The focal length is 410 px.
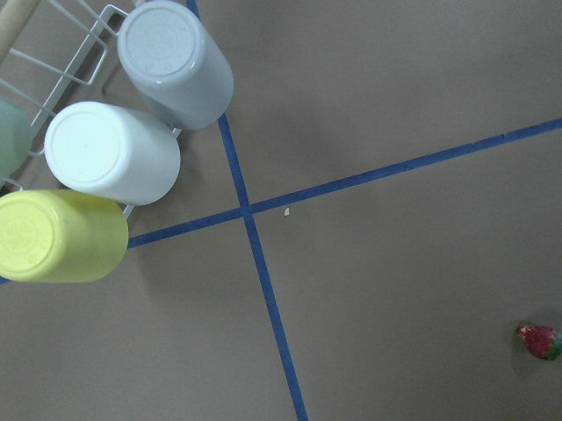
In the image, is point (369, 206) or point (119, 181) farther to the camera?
point (369, 206)

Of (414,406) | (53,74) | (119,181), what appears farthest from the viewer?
(53,74)

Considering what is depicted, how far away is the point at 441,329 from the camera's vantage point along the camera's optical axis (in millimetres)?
396

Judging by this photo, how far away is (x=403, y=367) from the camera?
395mm

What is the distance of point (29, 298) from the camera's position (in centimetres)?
41.1

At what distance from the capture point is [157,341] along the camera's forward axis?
0.404 meters

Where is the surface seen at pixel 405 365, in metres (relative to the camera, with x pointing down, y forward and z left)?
(0.148, 0.395, -0.120)

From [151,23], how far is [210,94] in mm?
62

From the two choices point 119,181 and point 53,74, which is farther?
point 53,74

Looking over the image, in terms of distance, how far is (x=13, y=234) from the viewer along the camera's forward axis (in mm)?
253

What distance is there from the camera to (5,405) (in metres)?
0.405

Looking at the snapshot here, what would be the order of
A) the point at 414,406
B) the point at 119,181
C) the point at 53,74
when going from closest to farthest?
the point at 119,181 < the point at 414,406 < the point at 53,74

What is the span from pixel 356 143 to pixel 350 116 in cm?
2.8

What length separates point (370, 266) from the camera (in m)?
0.402

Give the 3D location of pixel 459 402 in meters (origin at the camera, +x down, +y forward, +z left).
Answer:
(0.182, 0.392, -0.171)

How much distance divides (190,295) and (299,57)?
26.4 cm

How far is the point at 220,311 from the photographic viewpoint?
40.4 cm

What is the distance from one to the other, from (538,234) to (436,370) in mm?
166

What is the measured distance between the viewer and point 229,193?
1.350 ft

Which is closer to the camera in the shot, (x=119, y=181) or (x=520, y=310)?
(x=119, y=181)

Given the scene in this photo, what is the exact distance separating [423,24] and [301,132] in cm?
16.6

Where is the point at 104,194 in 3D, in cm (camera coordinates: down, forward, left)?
(-1.3, 27.5, 11.9)

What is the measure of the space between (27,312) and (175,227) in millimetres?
172
